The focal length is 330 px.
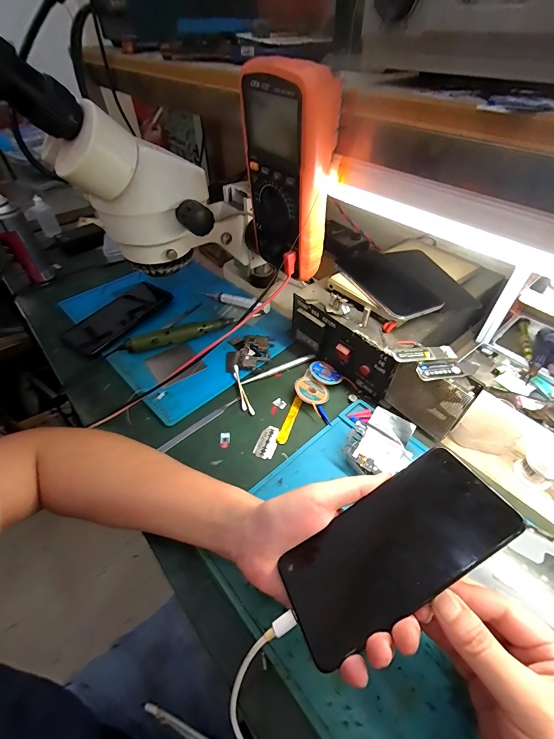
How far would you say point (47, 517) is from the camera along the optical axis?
0.92m

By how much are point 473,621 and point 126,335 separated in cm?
49.7

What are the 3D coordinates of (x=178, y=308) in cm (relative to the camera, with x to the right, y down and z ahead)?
(-16.5, -10.3, 55.3)

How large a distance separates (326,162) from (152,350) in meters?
0.33

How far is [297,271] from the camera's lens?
362 mm

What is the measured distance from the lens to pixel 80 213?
0.73 m

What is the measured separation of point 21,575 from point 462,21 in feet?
4.26

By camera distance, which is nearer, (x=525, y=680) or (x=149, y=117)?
(x=525, y=680)

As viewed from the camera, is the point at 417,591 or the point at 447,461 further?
the point at 447,461

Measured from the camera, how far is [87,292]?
579mm

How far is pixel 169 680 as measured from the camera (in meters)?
0.41

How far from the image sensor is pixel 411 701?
232mm

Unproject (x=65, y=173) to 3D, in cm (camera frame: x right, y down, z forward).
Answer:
(-19.1, -17.6, 29.7)

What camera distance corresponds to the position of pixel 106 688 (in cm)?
41.4

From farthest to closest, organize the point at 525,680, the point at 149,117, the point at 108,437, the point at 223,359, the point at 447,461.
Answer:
1. the point at 149,117
2. the point at 223,359
3. the point at 108,437
4. the point at 447,461
5. the point at 525,680

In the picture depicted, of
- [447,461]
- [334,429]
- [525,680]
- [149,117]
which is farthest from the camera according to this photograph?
[149,117]

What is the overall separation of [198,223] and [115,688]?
56.9cm

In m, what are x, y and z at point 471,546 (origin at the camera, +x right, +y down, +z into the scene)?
(0.123, 0.112, 0.209)

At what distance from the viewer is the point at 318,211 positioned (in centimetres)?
31.5

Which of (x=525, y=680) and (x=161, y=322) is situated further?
(x=161, y=322)

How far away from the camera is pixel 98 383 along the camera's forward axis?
0.44 metres

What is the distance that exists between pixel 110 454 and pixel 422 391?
31.8cm

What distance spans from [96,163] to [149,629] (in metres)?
0.57
